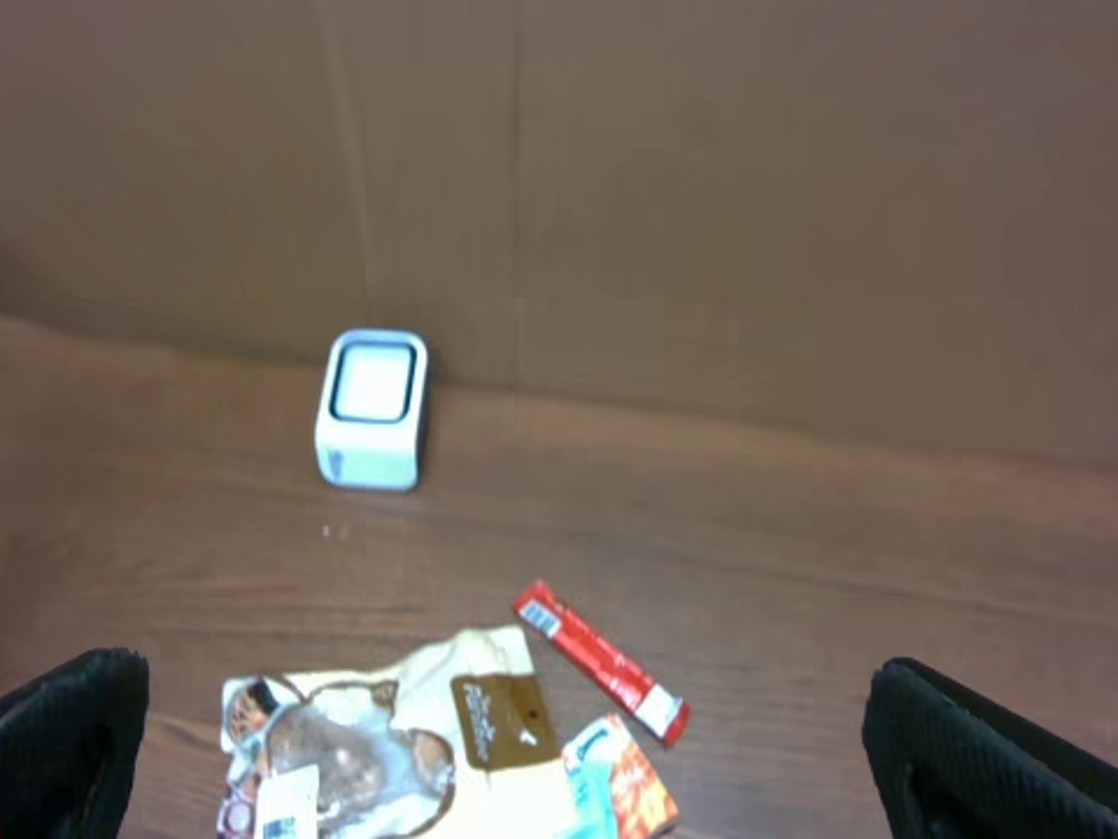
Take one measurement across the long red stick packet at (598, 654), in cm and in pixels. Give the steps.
Physical size ≈ 15.7 cm
Edge pixels: (526, 591), (683, 730)
Size in pixels = √((683 − 526)² + (730 − 591)²) = 210 px
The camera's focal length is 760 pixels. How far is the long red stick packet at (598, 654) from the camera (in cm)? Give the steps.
Distance = focal length × physical size / size in pixels = 760 × 15.7 / 210 = 56.8 cm
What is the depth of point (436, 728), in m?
0.516
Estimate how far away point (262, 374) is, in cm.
80.9
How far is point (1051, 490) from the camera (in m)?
0.684
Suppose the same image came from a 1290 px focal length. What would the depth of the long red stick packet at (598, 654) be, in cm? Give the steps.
Distance = focal length × physical size / size in pixels = 1290 × 15.7 / 210 = 96.4 cm
